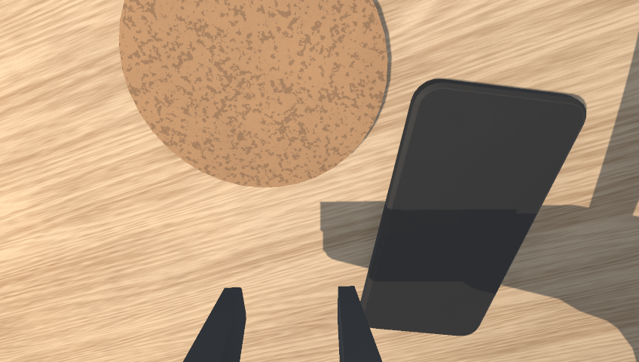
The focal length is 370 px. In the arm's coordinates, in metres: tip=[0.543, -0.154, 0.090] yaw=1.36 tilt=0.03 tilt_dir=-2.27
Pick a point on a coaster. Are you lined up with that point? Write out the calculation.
Coaster: at (255, 82)
Where the gripper would land: (300, 202)
Offset right in the image ~ -0.016 m
Offset up in the image ~ 0.059 m
Image right, in the arm's axes = (cos(yaw), sin(yaw)) = (cos(1.36), sin(1.36)) = (0.209, 0.978)
Image up, in the arm's axes = (-sin(yaw), cos(yaw)) = (-0.978, 0.209)
Move = offset right * image right + offset up * image up = -0.016 * (0.209, 0.978) + 0.059 * (-0.978, 0.209) = (-0.061, -0.003) m
Goal = tip + move = (0.543, -0.154) + (-0.061, -0.003) = (0.482, -0.157) m
Length of the move = sqrt((-0.061)**2 + (-0.003)**2) = 0.061 m
Lined up (within 0.02 m)? 0.061 >= 0.02, so no
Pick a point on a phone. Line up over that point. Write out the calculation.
Phone: at (463, 200)
Where the gripper would land: (300, 202)
Offset right in the image ~ 0.073 m
Offset up in the image ~ 0.006 m
Image right, in the arm's axes = (cos(yaw), sin(yaw)) = (cos(1.36), sin(1.36)) = (0.209, 0.978)
Image up, in the arm's axes = (-sin(yaw), cos(yaw)) = (-0.978, 0.209)
Move = offset right * image right + offset up * image up = 0.073 * (0.209, 0.978) + 0.006 * (-0.978, 0.209) = (0.009, 0.073) m
Goal = tip + move = (0.543, -0.154) + (0.009, 0.073) = (0.552, -0.081) m
Length of the move = sqrt(0.009**2 + 0.073**2) = 0.074 m
Lined up to begin with (within 0.02 m)? 0.074 >= 0.02, so no
